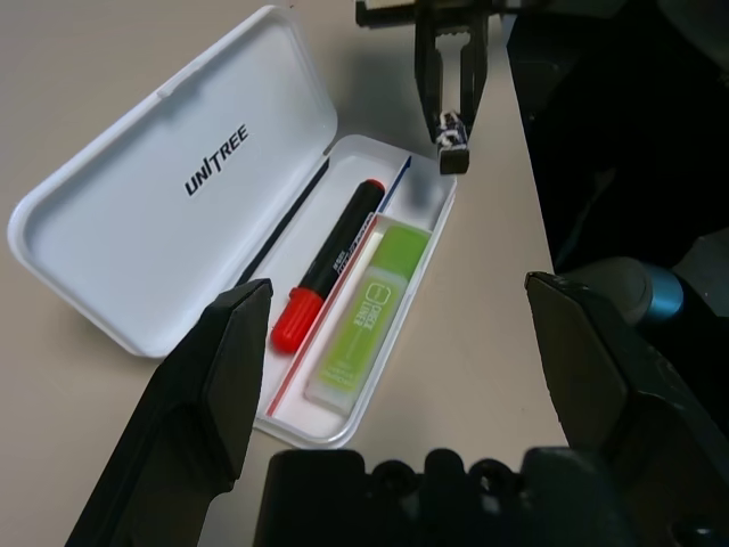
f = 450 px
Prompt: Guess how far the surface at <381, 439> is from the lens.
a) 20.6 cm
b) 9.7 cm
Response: a

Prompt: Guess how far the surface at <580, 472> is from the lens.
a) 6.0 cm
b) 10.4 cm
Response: a

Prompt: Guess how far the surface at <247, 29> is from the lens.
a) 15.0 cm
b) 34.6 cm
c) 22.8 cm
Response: c

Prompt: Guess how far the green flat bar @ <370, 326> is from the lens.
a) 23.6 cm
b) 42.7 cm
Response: a

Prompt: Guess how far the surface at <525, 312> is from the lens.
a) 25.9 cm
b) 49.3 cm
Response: a

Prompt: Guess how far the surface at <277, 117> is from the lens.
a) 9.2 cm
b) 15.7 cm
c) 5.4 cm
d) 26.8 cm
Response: d

